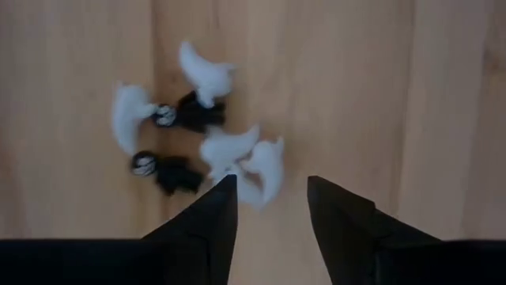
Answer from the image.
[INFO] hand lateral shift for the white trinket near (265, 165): 5 mm left
